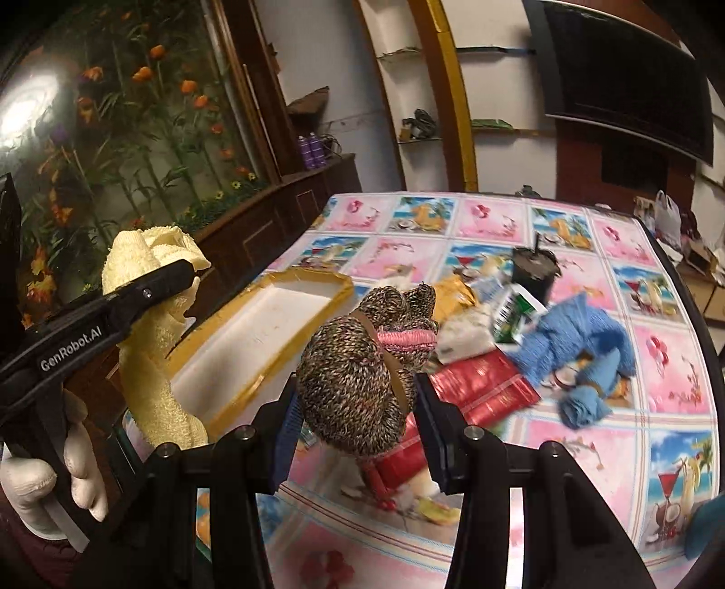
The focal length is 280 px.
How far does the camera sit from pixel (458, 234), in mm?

I'd estimate 473 millimetres.

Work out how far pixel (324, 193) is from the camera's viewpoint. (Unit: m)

It's 1.514 metres away.

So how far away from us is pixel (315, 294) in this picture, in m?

About 0.416 metres from the camera.

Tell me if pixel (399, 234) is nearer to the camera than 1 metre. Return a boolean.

True

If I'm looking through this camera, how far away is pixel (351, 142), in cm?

161.3 centimetres.

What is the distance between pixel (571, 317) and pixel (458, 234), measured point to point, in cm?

Best guess: 29.8 centimetres.

